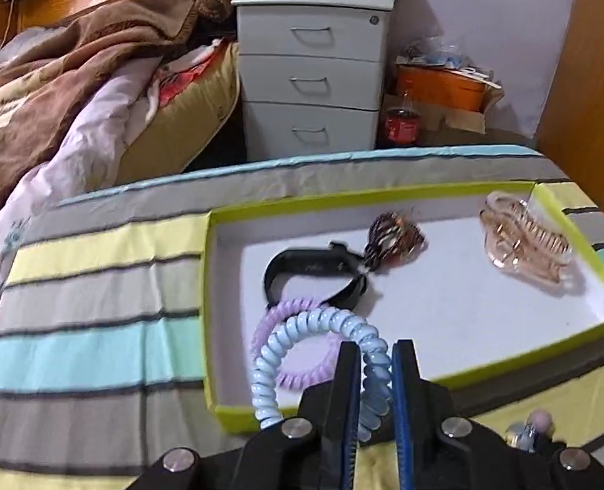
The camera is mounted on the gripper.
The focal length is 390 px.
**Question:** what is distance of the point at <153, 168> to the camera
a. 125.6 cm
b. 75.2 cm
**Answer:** b.

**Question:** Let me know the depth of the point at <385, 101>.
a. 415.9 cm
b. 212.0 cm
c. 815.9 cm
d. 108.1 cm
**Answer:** d.

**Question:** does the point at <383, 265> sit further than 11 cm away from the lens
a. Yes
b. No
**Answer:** a.

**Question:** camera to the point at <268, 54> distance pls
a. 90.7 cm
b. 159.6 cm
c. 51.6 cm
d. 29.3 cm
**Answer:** a.

